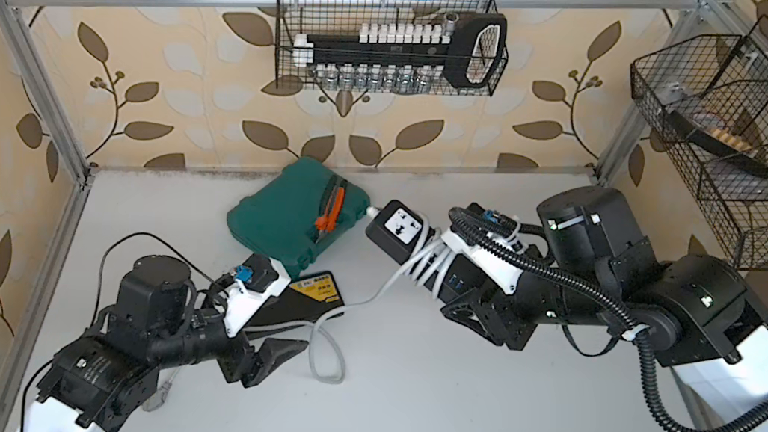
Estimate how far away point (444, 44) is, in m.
0.844
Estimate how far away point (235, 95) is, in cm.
111.4
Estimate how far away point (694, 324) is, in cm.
40.1
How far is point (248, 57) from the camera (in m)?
1.029
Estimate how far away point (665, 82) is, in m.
0.881
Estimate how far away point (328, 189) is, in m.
1.067
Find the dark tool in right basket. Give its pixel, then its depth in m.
(727, 143), 0.760 m
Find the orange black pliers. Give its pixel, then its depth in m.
(325, 224), 1.068 m
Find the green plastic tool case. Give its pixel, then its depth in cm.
(308, 202), 108.6 cm
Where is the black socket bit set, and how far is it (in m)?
(466, 51), 0.850 m
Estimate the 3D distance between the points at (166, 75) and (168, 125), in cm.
13.5
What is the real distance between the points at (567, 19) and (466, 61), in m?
0.273
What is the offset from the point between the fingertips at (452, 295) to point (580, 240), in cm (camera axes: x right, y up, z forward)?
6.2, 7.1, -18.3
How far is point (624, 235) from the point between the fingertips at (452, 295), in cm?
22.9
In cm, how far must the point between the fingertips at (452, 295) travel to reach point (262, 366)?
23.8
